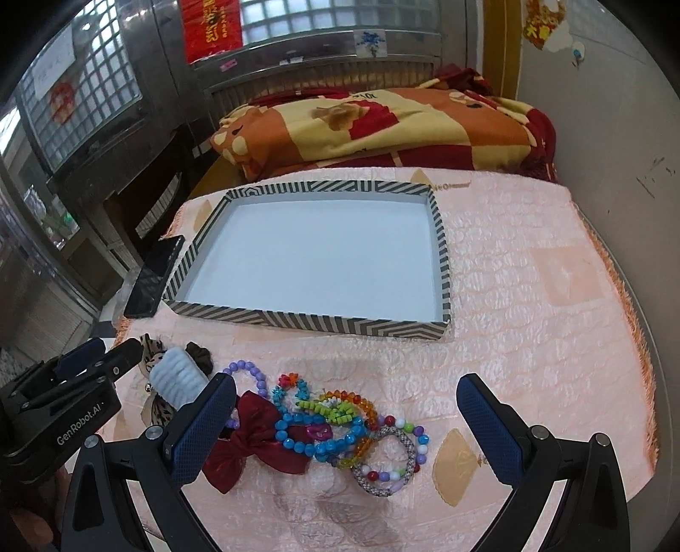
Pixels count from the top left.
Please give distance of the striped shallow cardboard tray @ (306,320) from point (459,205).

My estimate is 29.3 cm.

what depth is point (544,348) at

Looks like 22.5 cm.

Does the camera see the striped shallow cardboard tray @ (306,320) at a greater distance than point (357,505)? Return a boolean.

True

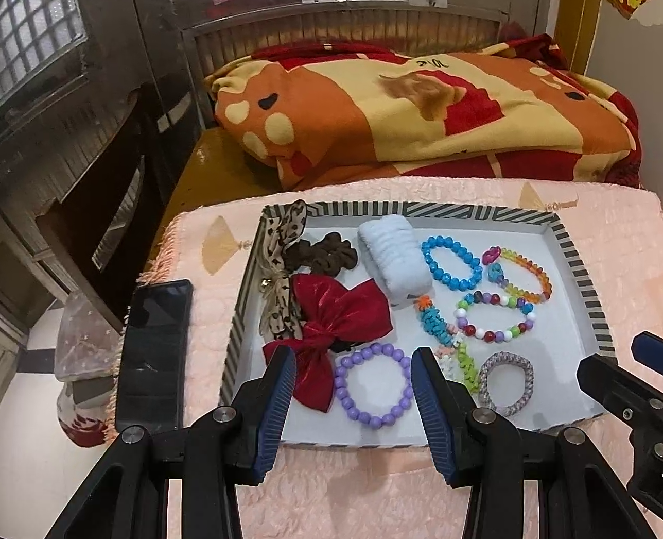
Please give distance of the white scrunchie @ (395,260) from the black phone @ (155,351).

My estimate is 23.6 cm.

what depth is the white scrunchie @ (395,260) at

Looks like 26.5 cm.

Does the camera see the brown scrunchie @ (323,259) at a greater distance than the red bow @ (338,327)? Return a boolean.

True

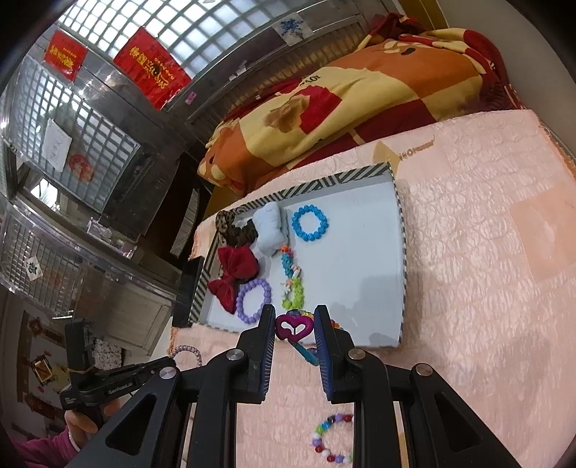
Please give distance of point (206,78) from the patterned orange-red blanket @ (360,94).

My estimate is 47.0 cm.

what depth is point (144,311) at

Looks like 186.0 cm.

Does the camera see point (282,126) at a greater distance than the patterned orange-red blanket @ (360,94)? Return a boolean.

True

